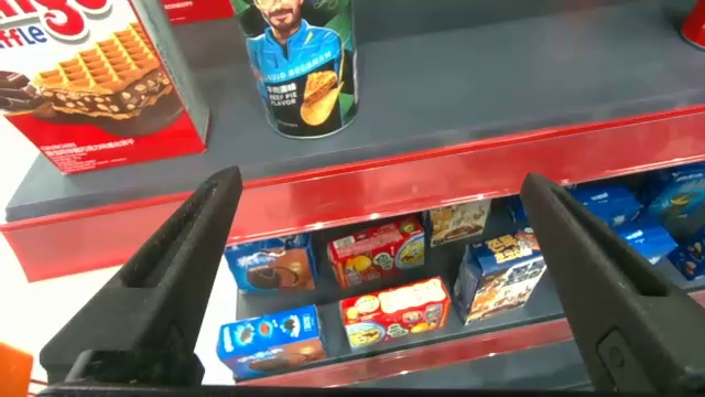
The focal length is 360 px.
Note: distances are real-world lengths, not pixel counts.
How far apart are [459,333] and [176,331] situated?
494mm

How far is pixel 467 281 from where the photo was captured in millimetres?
469

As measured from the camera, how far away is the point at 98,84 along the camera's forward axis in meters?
0.19

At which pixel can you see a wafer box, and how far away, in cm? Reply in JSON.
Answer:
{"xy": [88, 77], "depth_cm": 18.3}

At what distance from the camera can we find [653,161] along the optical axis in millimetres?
243

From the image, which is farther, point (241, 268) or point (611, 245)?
point (241, 268)

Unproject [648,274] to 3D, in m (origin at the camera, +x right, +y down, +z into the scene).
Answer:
(0.069, 0.016, 0.083)

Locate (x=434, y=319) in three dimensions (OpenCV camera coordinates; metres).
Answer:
(0.114, 0.160, 0.497)

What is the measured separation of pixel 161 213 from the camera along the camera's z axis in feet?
0.70

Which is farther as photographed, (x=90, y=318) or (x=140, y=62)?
(x=140, y=62)

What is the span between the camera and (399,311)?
46.7 cm

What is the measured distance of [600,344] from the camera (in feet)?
0.28

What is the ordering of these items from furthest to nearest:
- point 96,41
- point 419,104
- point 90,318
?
1. point 419,104
2. point 96,41
3. point 90,318

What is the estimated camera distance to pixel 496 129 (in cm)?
22.8

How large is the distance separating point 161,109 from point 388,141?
133mm

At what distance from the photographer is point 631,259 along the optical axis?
86 millimetres

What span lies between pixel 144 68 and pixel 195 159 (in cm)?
5.9

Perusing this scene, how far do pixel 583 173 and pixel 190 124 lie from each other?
10.06 inches
